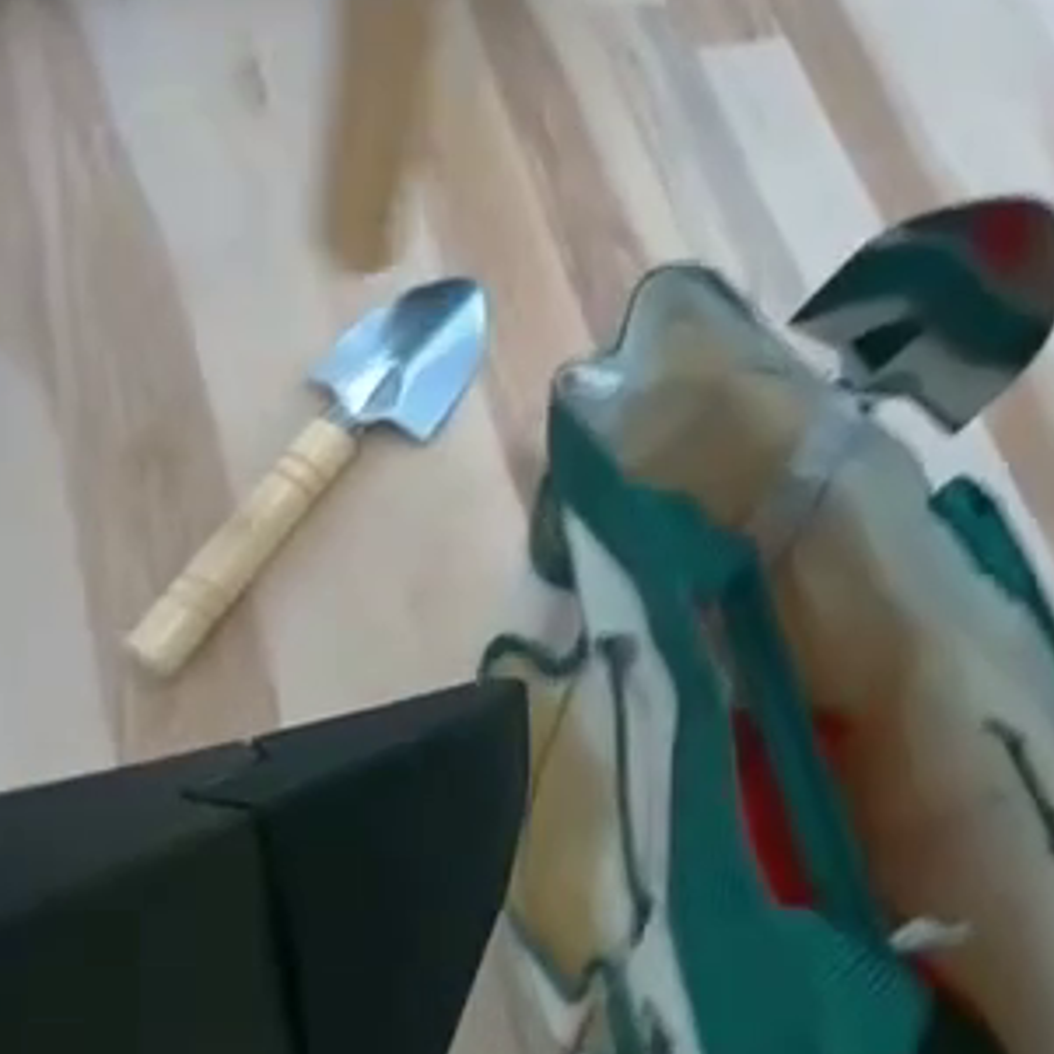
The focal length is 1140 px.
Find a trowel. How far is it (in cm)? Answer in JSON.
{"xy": [393, 376], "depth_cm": 38.6}
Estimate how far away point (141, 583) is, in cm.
34.4
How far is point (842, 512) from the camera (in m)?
0.269
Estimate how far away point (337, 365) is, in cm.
38.5
